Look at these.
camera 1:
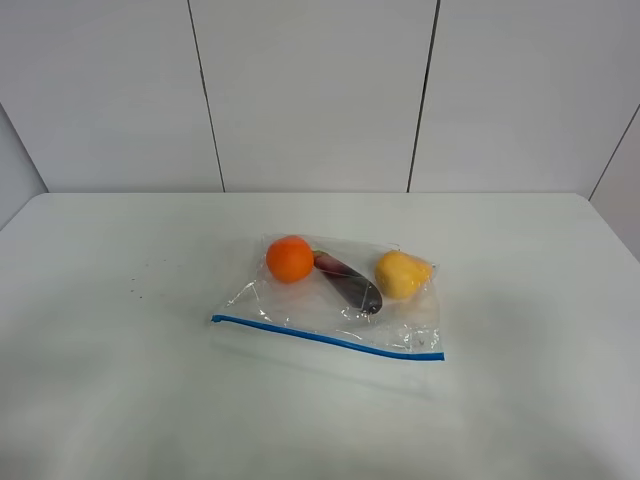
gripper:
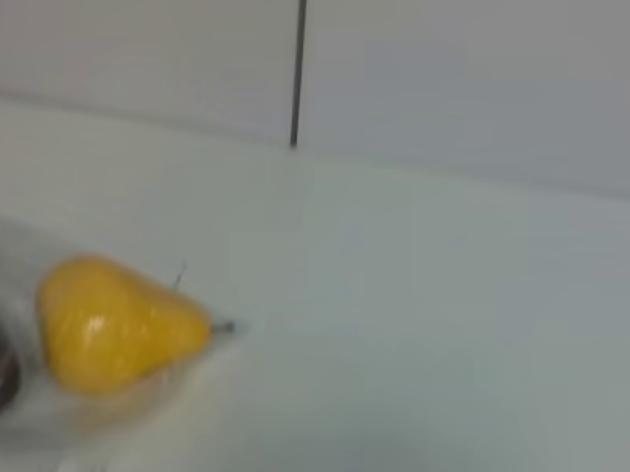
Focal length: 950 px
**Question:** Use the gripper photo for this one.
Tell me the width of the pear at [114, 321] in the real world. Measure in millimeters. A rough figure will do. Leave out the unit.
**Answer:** 74

